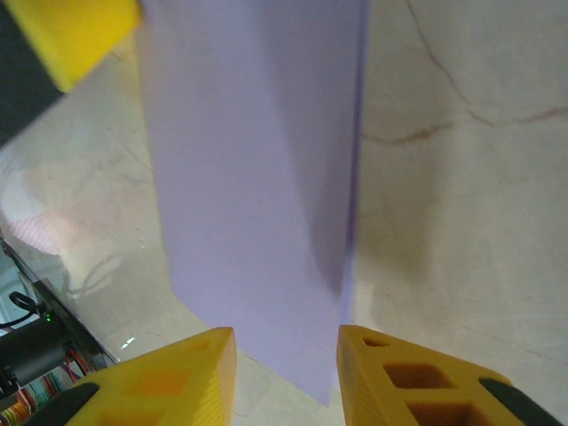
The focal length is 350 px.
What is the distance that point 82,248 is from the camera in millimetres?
275

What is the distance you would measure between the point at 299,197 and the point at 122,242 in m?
0.150

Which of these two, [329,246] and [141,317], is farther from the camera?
[141,317]

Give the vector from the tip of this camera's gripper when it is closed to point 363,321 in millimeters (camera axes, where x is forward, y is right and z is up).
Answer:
(7, 22, 4)

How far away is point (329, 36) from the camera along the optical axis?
0.077 meters

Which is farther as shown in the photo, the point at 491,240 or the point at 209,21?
the point at 209,21

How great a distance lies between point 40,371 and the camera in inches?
15.20

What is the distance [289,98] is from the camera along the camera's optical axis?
0.090m

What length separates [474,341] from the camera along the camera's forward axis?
7.9cm

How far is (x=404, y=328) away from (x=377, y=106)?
0.186ft

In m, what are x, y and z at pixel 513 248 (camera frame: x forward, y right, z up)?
(0.067, 0.045, -0.007)

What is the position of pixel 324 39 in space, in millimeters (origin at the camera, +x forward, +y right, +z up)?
(78, 10, 40)

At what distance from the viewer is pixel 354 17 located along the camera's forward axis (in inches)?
2.84

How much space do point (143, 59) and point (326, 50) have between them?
81 millimetres

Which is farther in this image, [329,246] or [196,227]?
[196,227]

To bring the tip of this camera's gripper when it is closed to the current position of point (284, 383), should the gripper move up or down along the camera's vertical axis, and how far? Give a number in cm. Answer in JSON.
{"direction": "down", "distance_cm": 3.4}

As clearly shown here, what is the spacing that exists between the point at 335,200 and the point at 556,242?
47 mm

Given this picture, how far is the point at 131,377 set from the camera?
0.221 feet

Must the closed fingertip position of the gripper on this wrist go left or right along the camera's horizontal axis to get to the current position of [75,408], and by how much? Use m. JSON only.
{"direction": "left", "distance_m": 0.035}

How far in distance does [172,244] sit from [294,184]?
8.8 centimetres

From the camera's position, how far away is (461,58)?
6.2 cm

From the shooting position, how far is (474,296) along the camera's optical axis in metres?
0.076

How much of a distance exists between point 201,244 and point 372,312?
79mm

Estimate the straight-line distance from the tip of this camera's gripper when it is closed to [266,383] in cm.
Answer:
6.9

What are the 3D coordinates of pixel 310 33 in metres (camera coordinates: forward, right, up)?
(0.080, 0.007, 0.042)

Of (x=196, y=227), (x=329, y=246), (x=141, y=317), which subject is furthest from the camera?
(x=141, y=317)

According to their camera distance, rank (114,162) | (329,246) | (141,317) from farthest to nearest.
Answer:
(141,317) > (114,162) > (329,246)
